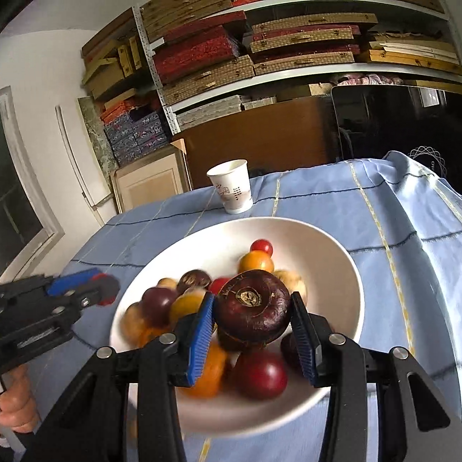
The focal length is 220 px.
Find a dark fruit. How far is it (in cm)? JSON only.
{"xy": [251, 307], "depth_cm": 10.8}
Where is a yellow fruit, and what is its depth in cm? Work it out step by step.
Location: (256, 258)
Opposite edges: (239, 262), (272, 261)
Apparent span = sqrt((272 - 239)^2 + (262 - 261)^2) = 33 px
Physical span: about 3.3 cm
Distance from the camera = focal length * physical span / apparent span = 220 * 3.3 / 33 = 22.0 cm
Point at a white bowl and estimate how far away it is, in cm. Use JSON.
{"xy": [304, 249], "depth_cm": 24.5}
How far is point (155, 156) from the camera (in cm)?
121.3
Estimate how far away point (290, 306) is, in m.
0.112
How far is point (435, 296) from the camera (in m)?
0.147
